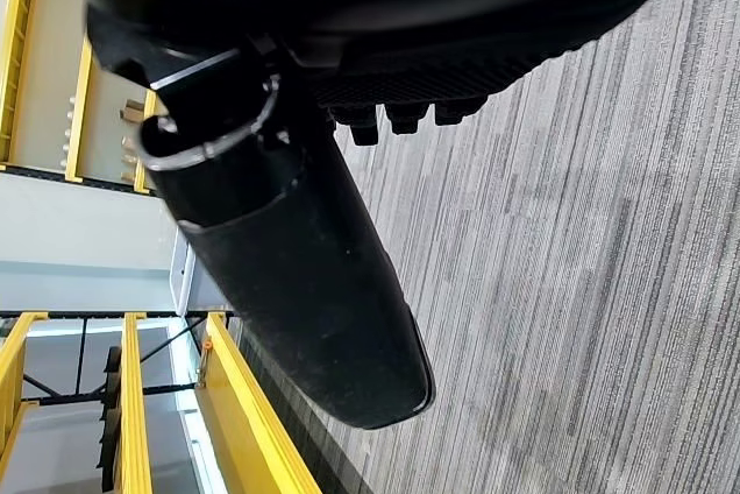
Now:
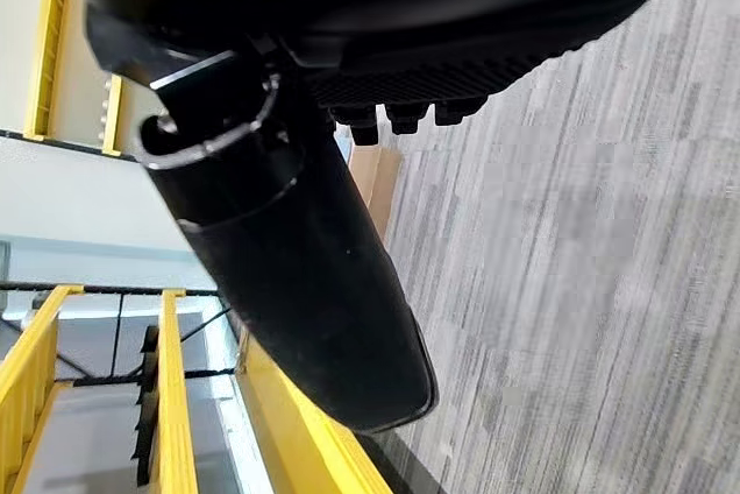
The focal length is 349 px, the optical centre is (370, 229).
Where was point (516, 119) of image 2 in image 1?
[416, 178]
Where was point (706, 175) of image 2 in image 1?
[520, 241]
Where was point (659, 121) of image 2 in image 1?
[497, 197]
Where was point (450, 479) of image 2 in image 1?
[368, 472]
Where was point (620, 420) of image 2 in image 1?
[470, 418]
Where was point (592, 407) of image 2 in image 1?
[455, 409]
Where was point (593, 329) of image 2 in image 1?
[457, 349]
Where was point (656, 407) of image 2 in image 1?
[490, 408]
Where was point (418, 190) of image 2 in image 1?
hidden
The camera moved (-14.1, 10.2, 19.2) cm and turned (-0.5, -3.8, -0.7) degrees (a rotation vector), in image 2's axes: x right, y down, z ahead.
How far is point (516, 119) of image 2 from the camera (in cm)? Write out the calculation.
In image 1: (416, 178)
Lens distortion: small
Corrected for the turn = (416, 178) rotated by (0.5, 3.8, 0.7) degrees = (441, 175)
Disparity in x = 441 - 516 = -75 px
Pixels from centre = 441 - 370 = 71 px
Depth = (focal length * move right - pixels from centre * move ahead) / disparity = (349 * (-14.1) - 71 * 19.2) / (-75) = (-4920.9 - 1363.2) / (-75) = -6284.1 / (-75) = 83.8 cm
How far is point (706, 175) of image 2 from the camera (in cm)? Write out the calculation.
In image 1: (520, 241)
Lens distortion: small
Corrected for the turn = (520, 241) rotated by (0.5, 3.8, 0.7) degrees = (548, 240)
Disparity in x = 548 - 706 = -158 px
Pixels from centre = 548 - 370 = 178 px
Depth = (focal length * move right - pixels from centre * move ahead) / disparity = (349 * (-14.1) - 178 * 19.2) / (-158) = (-4920.9 - 3417.6) / (-158) = -8338.5 / (-158) = 52.8 cm
